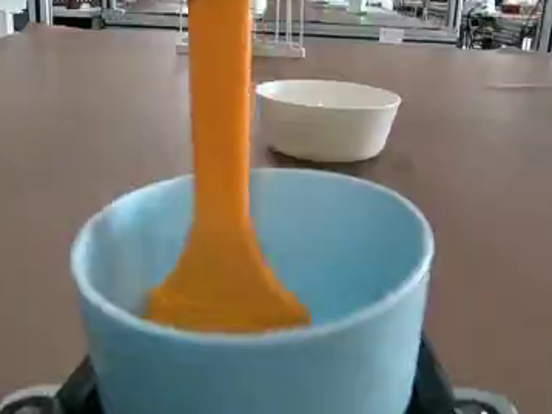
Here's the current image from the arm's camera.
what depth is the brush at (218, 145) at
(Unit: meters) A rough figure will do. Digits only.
0.12
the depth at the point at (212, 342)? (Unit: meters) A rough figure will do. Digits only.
0.09
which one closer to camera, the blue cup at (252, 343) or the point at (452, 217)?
blue cup at (252, 343)
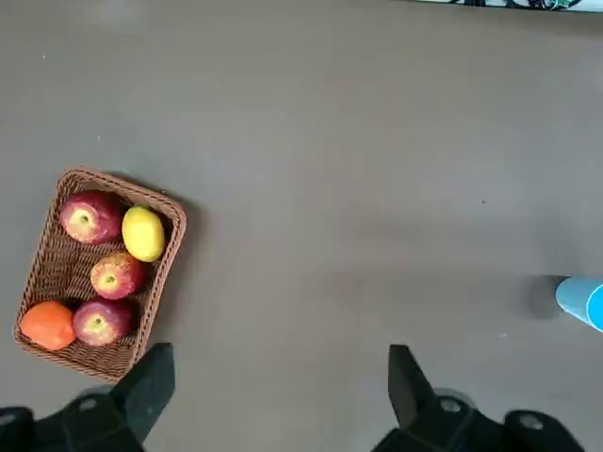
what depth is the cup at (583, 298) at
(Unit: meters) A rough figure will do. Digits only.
0.52
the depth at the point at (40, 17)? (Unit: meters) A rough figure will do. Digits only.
0.57
